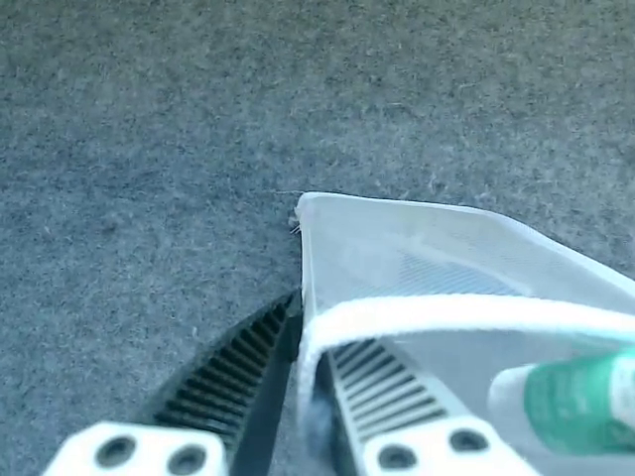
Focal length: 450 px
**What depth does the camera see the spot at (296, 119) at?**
Somewhere near 30.8 centimeters.

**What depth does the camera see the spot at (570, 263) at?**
Somewhere near 26.7 centimeters.

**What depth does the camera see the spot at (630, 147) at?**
Somewhere near 30.2 centimeters.

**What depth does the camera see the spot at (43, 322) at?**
Somewhere near 28.0 centimeters.

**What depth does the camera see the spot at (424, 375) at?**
Somewhere near 9.4 centimeters.

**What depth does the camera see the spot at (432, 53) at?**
Somewhere near 31.8 centimeters.

